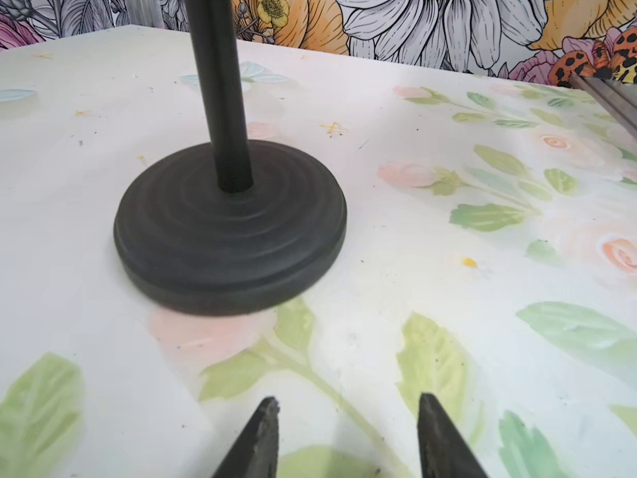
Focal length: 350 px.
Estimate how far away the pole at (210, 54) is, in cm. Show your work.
True span ≈ 1.7 cm
Edges: (194, 57), (237, 51)
Apparent span = √((237 - 194)² + (57 - 51)²) = 43 px
Distance from the camera = focal length · true span / apparent span = 350 · 1.7 / 43 = 13.8 cm
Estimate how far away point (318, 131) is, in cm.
30.2
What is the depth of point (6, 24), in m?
0.446
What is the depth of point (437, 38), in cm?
54.2
